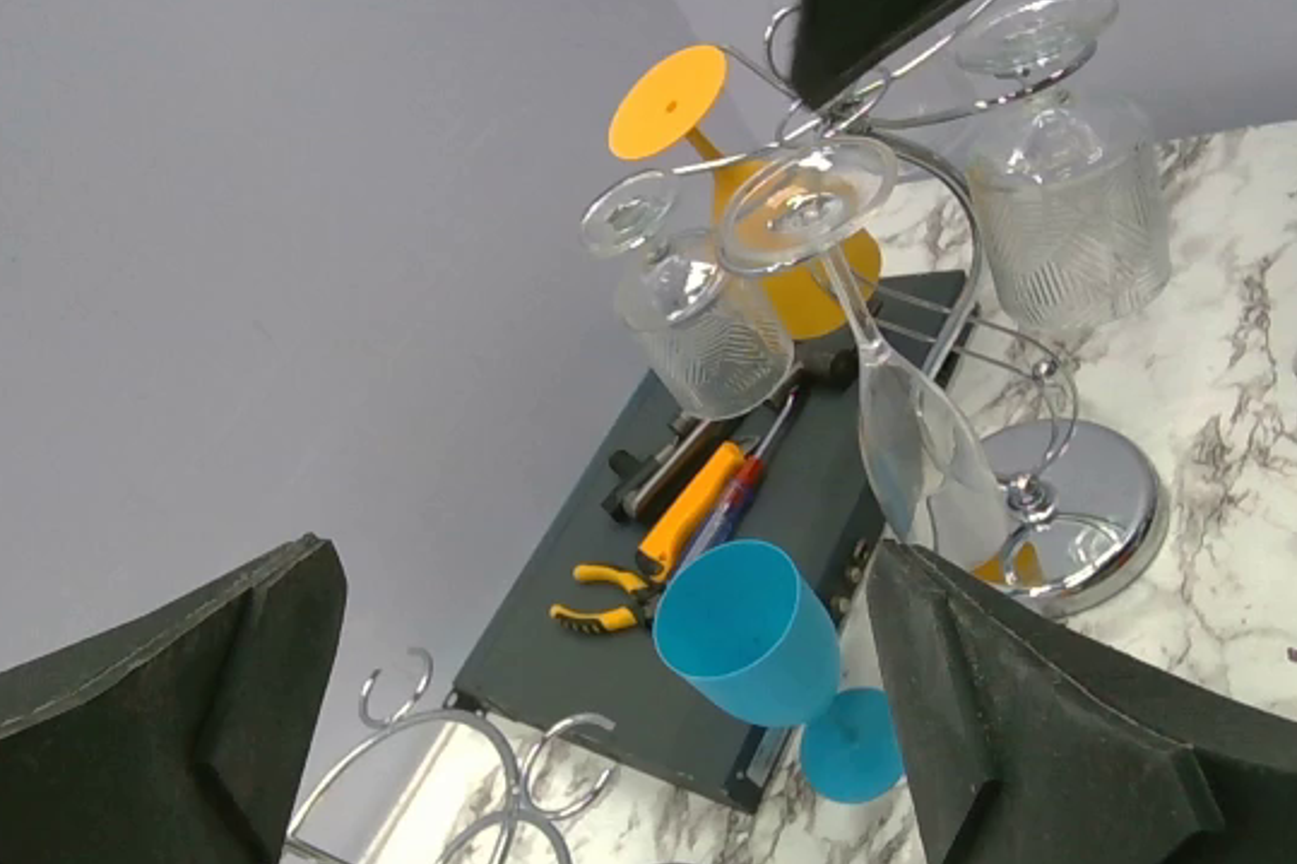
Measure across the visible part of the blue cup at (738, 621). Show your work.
Physical size ≈ 10.6 cm
Edge pixels: (685, 568), (826, 709)
Apparent size = √((826 - 685)² + (709 - 568)²) = 199 px
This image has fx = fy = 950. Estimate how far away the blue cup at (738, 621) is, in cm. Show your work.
Distance from the camera = focal length × physical size / apparent size = 950 × 10.6 / 199 = 50.6 cm
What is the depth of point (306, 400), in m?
0.71
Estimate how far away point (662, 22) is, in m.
0.94
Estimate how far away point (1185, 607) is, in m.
0.52
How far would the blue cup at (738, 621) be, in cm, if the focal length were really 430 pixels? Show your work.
Distance from the camera = focal length × physical size / apparent size = 430 × 10.6 / 199 = 22.9 cm
